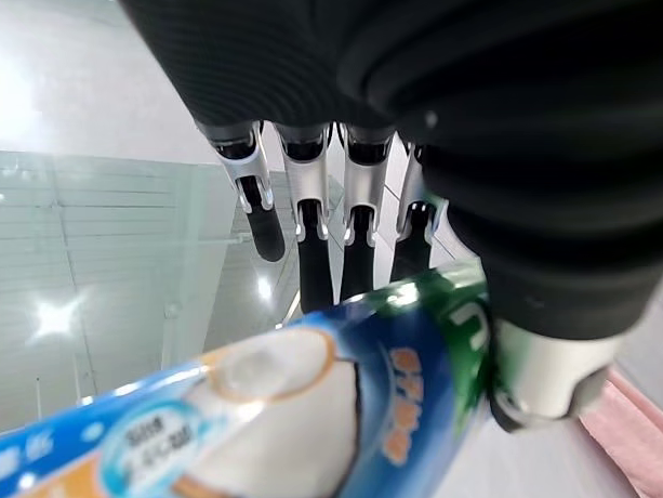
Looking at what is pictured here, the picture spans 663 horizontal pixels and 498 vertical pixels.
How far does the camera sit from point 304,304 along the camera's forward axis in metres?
0.16

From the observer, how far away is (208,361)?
6.7cm

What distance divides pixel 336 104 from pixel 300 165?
0.06 meters

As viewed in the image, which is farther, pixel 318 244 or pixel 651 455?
pixel 651 455

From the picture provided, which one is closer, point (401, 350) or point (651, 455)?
point (401, 350)

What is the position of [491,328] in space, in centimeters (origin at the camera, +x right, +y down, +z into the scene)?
(3.8, 1.9, 7.9)

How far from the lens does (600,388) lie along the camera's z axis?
0.07 meters

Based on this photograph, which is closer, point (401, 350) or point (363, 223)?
point (401, 350)

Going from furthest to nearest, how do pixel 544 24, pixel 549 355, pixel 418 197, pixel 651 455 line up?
1. pixel 651 455
2. pixel 418 197
3. pixel 549 355
4. pixel 544 24

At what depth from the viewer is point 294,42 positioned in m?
0.06

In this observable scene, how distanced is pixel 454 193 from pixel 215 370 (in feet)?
0.19

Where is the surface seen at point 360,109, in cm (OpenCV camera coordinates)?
(0.7, -3.3, 8.4)

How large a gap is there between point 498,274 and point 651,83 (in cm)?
3.4

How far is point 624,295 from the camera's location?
52mm

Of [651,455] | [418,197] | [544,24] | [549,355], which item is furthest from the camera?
[651,455]

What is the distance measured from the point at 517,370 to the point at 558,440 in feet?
2.12

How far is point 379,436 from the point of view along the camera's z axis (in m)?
0.06

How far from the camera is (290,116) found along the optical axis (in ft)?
0.29

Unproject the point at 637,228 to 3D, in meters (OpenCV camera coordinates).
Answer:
(0.045, -0.003, 0.049)

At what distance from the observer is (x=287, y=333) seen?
0.07 metres

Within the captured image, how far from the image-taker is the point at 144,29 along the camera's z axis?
0.228 feet

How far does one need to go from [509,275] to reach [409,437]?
0.04 m

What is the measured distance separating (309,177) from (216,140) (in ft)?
0.14
